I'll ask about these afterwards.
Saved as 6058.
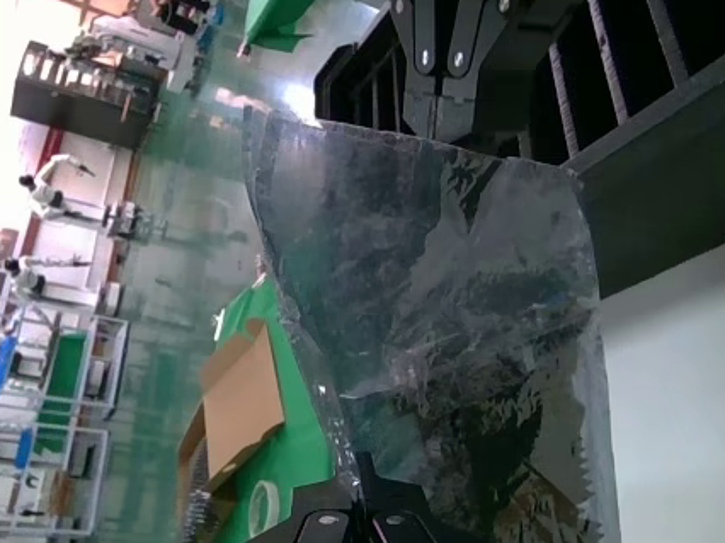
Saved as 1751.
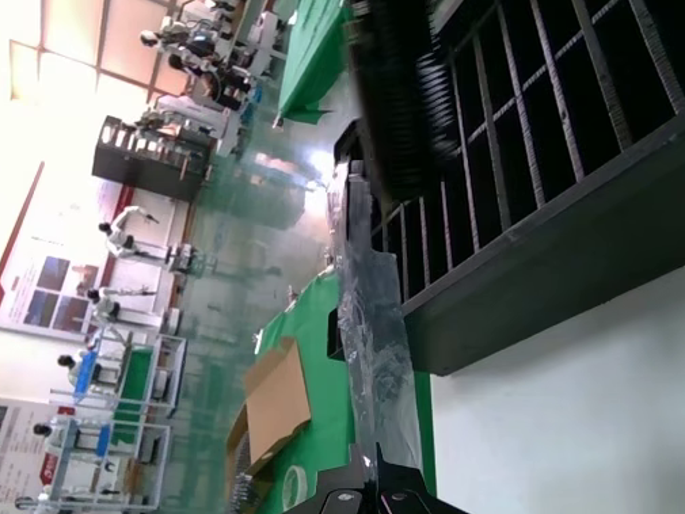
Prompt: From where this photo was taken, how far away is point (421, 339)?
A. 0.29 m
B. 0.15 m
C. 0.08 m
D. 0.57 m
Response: D

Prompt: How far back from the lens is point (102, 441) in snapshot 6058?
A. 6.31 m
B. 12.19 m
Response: A

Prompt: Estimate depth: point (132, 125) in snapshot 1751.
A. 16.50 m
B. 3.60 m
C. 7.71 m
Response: C

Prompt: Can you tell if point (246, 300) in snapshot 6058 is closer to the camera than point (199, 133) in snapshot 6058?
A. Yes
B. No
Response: A

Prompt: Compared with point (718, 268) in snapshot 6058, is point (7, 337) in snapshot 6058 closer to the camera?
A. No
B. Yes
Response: A

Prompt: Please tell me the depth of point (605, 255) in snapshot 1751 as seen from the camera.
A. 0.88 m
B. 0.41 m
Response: B

